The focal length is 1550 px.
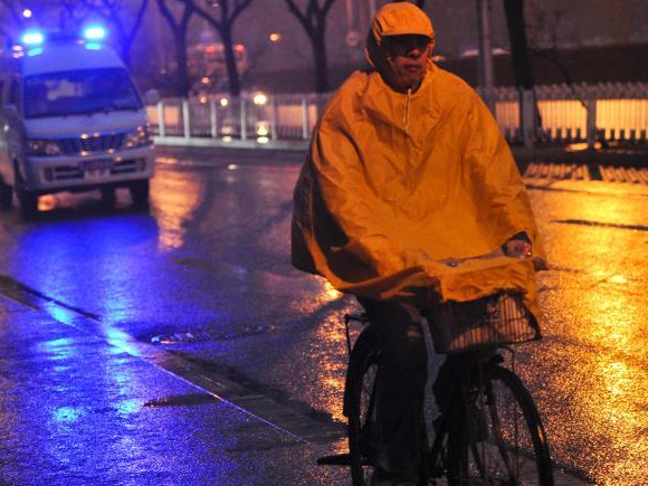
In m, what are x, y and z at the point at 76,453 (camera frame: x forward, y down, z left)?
(7.60, 1.04, 1.22)

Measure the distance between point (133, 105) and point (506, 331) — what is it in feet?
62.8

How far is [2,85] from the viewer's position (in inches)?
966

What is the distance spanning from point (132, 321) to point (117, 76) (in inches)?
487

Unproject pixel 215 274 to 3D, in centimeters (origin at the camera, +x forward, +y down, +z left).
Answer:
(1464, 30, 103)

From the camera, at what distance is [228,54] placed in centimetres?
5058

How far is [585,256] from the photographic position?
14273 millimetres

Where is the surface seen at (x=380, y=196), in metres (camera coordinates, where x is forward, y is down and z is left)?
(5.38, -0.16, -0.19)

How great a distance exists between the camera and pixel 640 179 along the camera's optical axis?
76.4 feet

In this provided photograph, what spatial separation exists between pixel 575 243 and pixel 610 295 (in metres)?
3.56

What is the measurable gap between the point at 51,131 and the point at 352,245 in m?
18.0

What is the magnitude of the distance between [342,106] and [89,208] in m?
18.9

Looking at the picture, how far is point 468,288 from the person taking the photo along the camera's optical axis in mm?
4981

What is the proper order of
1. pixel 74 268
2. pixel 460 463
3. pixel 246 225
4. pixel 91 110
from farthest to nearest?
pixel 91 110 → pixel 246 225 → pixel 74 268 → pixel 460 463

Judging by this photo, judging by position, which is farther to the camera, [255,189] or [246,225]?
[255,189]

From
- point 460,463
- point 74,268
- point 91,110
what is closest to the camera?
point 460,463

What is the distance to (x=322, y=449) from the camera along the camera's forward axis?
7391mm

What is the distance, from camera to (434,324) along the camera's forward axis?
513cm

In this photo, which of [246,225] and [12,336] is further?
[246,225]

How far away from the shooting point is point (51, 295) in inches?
544

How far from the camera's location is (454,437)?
17.4 ft

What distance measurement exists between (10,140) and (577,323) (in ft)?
47.7

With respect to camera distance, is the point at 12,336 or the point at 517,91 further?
the point at 517,91
